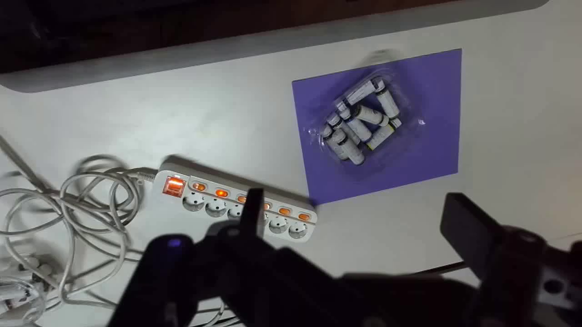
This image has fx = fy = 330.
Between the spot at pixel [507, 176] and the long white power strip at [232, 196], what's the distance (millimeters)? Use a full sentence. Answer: The Euclidean distance from the spot at pixel [507, 176] to the long white power strip at [232, 196] measures 610 millimeters.
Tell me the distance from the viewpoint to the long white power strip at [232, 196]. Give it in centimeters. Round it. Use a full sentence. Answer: From the viewpoint of this photo, the long white power strip at [232, 196] is 62 centimeters away.
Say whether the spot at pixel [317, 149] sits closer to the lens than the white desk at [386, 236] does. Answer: Yes.
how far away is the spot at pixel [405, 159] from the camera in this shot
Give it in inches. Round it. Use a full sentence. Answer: The spot at pixel [405, 159] sits 27 inches from the camera.
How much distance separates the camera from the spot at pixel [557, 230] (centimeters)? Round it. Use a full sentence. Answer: Relative to the camera, the spot at pixel [557, 230] sits at a depth of 85 centimeters.
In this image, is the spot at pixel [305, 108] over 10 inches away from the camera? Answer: Yes.
